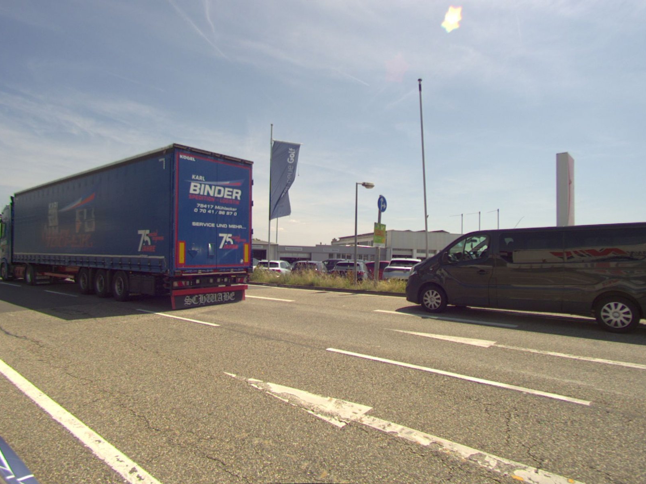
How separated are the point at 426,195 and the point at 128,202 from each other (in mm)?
9861

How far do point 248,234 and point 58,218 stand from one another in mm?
8473

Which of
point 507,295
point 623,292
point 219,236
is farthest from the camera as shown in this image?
point 219,236

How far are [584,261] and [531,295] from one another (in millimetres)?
1108

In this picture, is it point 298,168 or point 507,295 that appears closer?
point 507,295

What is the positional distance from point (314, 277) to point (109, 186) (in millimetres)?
7852

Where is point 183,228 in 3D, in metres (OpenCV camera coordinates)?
(-3.17, -0.29, 9.02)

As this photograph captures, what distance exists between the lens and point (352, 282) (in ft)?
47.8

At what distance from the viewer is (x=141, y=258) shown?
10.5 m

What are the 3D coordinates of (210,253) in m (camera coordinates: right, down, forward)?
(-2.75, 0.27, 9.81)

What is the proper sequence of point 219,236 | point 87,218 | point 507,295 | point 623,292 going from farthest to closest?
point 87,218 > point 219,236 > point 507,295 > point 623,292

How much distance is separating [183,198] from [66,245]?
7.63 m

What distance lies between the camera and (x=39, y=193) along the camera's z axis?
15.8 metres

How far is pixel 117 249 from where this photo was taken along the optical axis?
1148 centimetres

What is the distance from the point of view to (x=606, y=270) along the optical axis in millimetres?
7315

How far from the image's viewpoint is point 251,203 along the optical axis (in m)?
11.0

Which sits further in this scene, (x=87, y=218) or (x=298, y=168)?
(x=298, y=168)

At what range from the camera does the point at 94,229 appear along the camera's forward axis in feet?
41.0

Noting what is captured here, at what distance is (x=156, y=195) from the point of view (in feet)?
33.1

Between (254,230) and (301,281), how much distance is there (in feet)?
18.2

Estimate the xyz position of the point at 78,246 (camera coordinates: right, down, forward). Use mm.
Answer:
(-8168, 155, 13252)

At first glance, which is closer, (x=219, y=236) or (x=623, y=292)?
(x=623, y=292)

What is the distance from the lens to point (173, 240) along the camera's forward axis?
956 centimetres
